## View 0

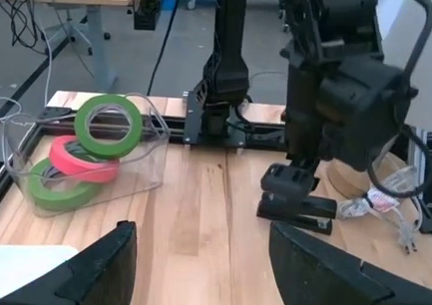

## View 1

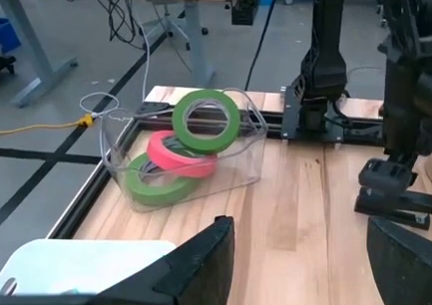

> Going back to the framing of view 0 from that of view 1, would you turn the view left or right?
right
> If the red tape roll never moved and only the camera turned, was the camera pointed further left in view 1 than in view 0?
yes
